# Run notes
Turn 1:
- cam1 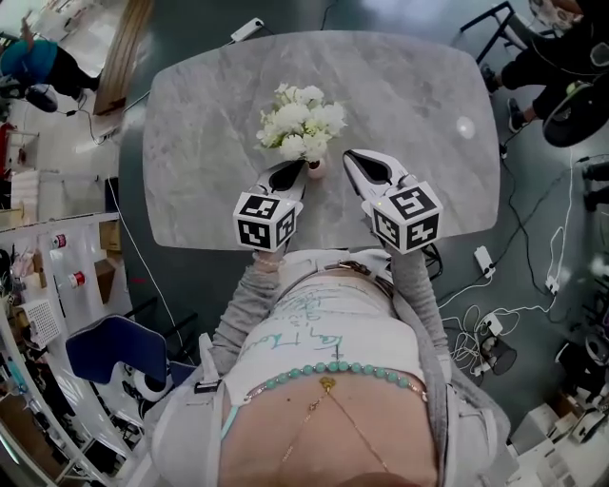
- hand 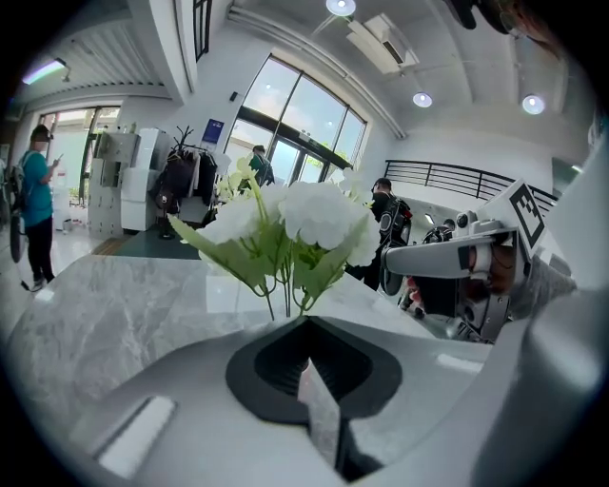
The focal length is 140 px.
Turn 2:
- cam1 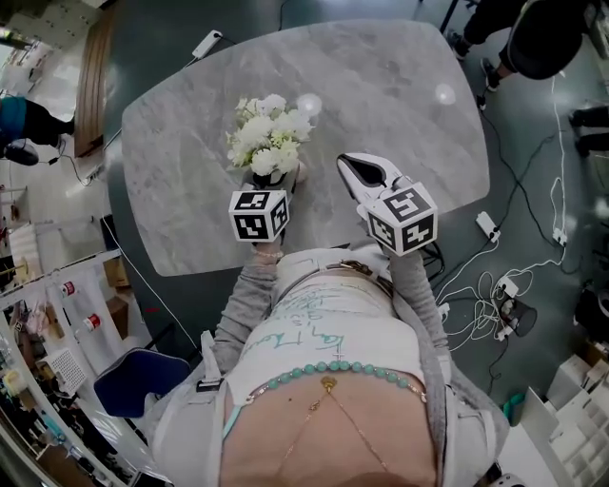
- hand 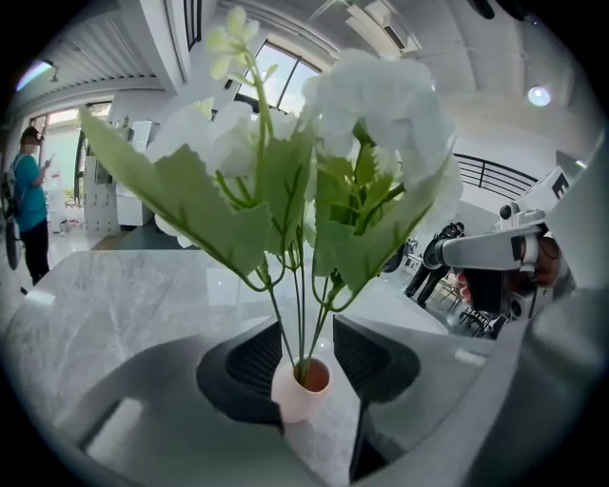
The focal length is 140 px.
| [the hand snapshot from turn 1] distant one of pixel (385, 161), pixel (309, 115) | pixel (385, 161) |
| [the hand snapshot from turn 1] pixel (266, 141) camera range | 2.8 metres |
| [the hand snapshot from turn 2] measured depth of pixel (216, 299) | 0.3 metres |
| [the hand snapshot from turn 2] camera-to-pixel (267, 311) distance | 0.3 metres |
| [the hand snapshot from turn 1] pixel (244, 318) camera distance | 0.3 metres |
